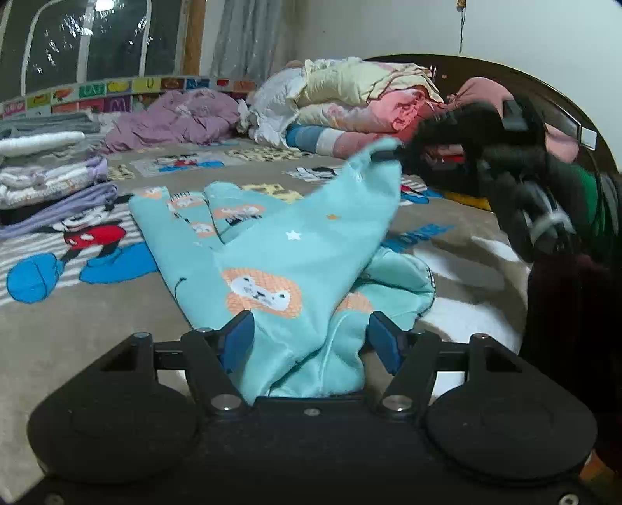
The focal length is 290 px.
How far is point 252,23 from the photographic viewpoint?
1.494m

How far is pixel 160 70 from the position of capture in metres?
1.368

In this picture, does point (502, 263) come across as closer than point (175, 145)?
Yes

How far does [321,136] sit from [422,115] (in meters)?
0.366

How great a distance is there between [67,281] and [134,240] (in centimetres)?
10.4

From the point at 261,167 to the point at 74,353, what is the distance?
2.154ft

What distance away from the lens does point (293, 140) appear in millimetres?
1082

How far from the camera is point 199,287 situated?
0.206 metres

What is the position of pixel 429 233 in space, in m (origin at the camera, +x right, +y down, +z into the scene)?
(0.165, -0.024, 0.388)

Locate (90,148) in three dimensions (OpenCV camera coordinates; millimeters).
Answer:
(-390, -179, 374)

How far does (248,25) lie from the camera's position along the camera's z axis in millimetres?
1485

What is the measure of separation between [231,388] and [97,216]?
0.432m

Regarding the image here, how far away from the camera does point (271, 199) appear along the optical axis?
15.16 inches

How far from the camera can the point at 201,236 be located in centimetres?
29.9

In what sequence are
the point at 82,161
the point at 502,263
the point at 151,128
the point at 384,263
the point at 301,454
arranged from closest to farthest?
the point at 301,454
the point at 384,263
the point at 502,263
the point at 82,161
the point at 151,128

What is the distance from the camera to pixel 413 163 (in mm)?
275

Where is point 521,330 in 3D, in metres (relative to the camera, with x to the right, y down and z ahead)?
(0.190, 0.073, 0.207)

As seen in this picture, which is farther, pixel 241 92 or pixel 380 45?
pixel 241 92

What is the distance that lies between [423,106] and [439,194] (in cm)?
47.9

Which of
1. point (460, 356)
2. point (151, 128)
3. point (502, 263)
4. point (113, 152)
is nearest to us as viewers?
point (460, 356)

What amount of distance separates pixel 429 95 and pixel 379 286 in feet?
3.356

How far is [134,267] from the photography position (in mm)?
240

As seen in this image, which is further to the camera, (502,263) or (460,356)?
(502,263)
